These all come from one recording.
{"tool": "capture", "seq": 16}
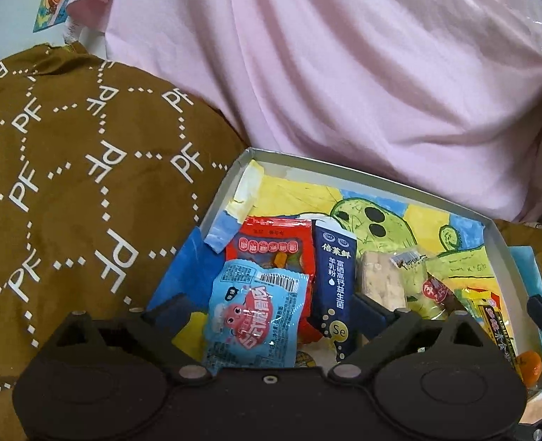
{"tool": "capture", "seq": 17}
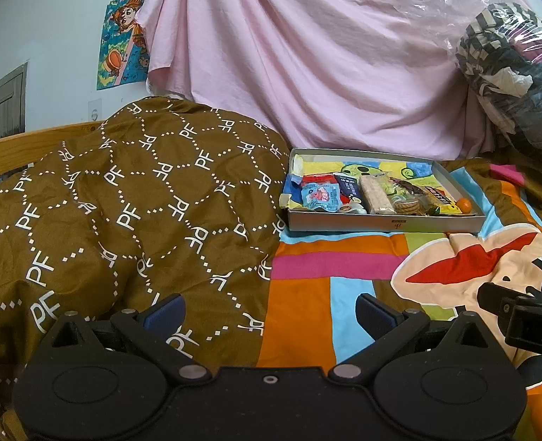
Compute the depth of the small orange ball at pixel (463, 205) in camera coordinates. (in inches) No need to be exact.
14
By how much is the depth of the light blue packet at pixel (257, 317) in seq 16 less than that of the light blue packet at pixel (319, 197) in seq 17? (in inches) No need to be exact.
10
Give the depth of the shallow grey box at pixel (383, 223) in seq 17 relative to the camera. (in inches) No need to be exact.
15
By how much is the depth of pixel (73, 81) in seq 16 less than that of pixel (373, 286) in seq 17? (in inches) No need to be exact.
6
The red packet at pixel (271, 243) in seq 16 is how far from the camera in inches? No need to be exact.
9
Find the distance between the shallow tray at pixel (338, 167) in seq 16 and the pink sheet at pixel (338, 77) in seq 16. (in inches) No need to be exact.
5
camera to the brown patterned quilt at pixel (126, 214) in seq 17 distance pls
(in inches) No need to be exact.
12
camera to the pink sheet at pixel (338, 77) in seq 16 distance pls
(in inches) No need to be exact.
11
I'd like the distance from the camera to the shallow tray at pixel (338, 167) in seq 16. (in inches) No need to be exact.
12
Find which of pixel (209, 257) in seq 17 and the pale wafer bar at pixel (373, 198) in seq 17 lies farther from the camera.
pale wafer bar at pixel (373, 198) in seq 17
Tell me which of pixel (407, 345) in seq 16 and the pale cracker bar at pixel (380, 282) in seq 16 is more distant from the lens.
pale cracker bar at pixel (380, 282) in seq 16
